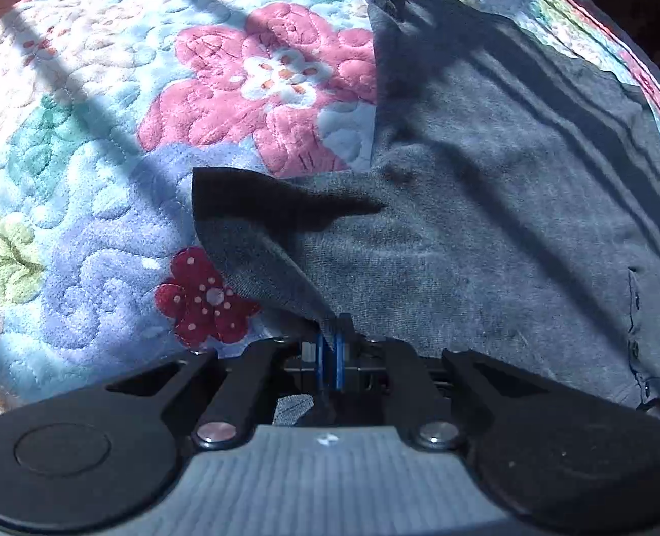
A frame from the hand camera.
[request] What's the z-distance of the surface at (406, 219) from the camera? Answer in inches. Leave out the unit.
[reply] 7.2
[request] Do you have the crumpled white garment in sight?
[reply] No
[request] In this picture, how far from the camera is the floral quilt at (93, 134)? Answer in inches. Leave out the unit.
[reply] 6.4
[request] Need depth of the surface at (324, 503) from the camera. Answer in inches. Leave out the unit.
[reply] 1.9
[request] Give a pixel on the dark grey button-placket shirt, and its distance along the optical axis in inches.
[reply] (499, 205), 8.2 in
